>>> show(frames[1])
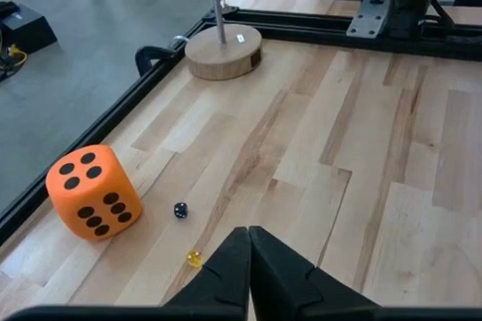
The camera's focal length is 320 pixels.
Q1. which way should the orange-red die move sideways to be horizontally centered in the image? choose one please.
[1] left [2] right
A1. [2] right

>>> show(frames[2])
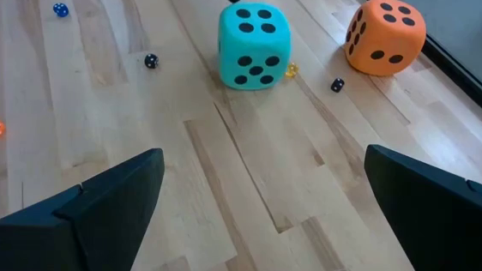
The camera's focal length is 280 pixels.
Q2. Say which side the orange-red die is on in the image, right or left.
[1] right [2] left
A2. [1] right

